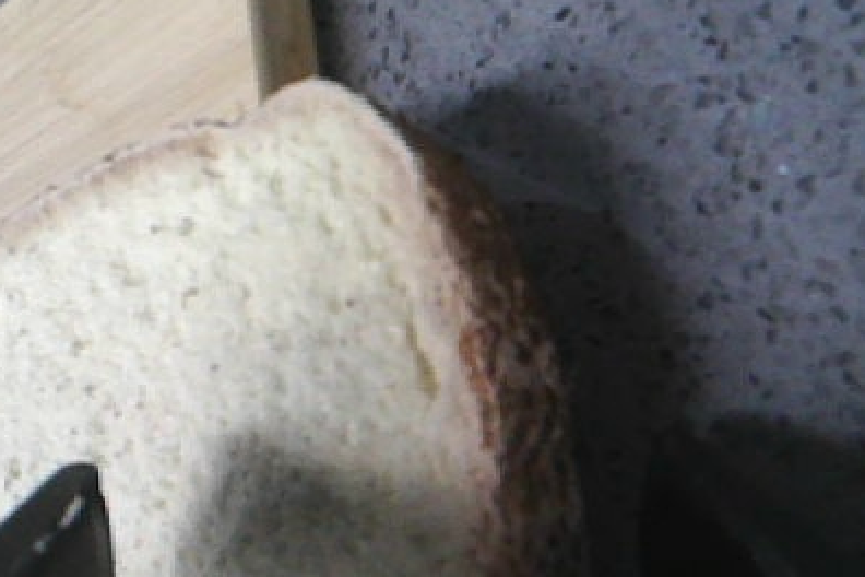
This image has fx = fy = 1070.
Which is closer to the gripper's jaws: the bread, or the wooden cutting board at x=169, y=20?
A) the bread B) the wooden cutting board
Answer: A)
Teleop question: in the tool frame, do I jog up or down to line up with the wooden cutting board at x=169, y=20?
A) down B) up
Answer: B)
